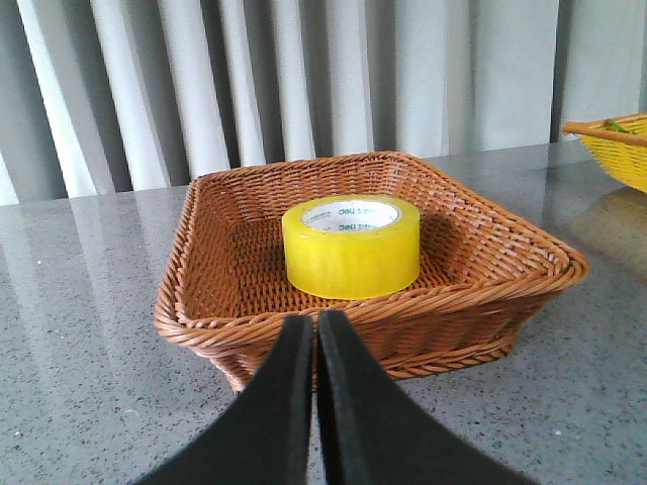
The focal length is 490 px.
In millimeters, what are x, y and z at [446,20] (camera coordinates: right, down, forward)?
(173, -283, 707)

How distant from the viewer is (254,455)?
6.3 cm

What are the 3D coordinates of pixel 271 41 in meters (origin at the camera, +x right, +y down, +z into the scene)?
(-0.076, -0.256, 0.716)

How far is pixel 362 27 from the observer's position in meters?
0.699

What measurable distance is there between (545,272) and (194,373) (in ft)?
0.713

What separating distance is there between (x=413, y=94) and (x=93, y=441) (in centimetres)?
63.4

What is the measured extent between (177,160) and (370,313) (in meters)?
0.588

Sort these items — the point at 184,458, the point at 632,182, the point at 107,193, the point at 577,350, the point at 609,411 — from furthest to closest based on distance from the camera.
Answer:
the point at 107,193 → the point at 632,182 → the point at 577,350 → the point at 609,411 → the point at 184,458

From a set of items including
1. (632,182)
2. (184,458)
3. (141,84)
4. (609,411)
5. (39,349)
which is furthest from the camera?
(141,84)

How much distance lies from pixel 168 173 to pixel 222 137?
98mm

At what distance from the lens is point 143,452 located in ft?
0.845

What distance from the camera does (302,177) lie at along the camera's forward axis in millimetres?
544

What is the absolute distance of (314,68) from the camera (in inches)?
28.79

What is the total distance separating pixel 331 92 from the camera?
741mm

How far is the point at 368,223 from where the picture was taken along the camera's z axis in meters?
0.433

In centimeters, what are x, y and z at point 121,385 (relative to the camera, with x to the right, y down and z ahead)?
(-12.5, 10.2, 30.9)

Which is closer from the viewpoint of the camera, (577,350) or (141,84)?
(577,350)

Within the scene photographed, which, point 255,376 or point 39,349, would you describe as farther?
point 39,349

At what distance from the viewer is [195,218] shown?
0.406 m

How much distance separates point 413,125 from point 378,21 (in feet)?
0.532

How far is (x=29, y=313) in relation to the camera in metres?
0.408

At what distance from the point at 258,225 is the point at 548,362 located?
0.313 m

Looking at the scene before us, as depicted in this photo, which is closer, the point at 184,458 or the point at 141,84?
the point at 184,458
